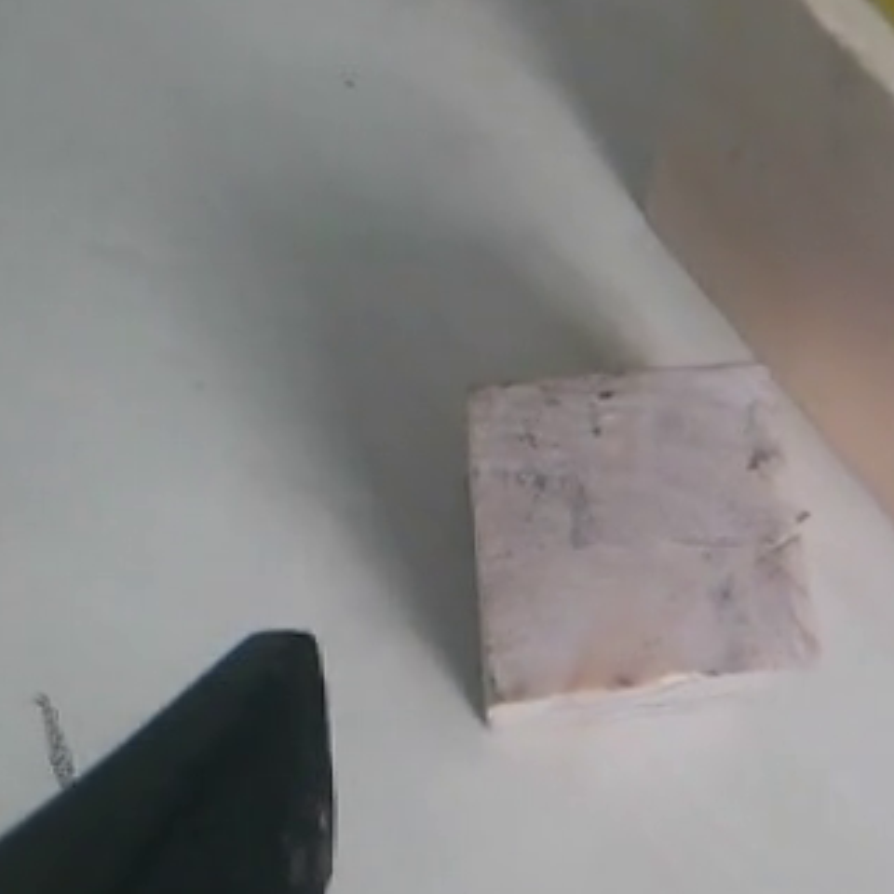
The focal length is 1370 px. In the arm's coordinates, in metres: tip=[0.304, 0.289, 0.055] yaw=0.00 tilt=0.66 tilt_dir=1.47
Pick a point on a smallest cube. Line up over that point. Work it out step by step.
Smallest cube: pixel (641, 565)
Going straight down, the gripper lands at: (603, 743)
Offset right in the picture ≈ 0.002 m
Offset up in the picture ≈ 0.019 m
Picture right, in the arm's axes = (cos(yaw), sin(yaw)) = (cos(0.00), sin(0.00)) = (1.000, 0.000)
Picture up, in the arm's axes = (-sin(yaw), cos(yaw)) = (0.000, 1.000)
Move = offset right · picture right + offset up · picture up = 0.002 · (1.000, 0.000) + 0.019 · (0.000, 1.000) = (0.002, 0.019) m
New position = tip + move = (0.304, 0.289) + (0.002, 0.019) = (0.306, 0.308) m
Length of the move = √(0.002² + 0.019²) = 0.019 m
Already lined up (within 0.02 m)? 0.019 < 0.02, so yes
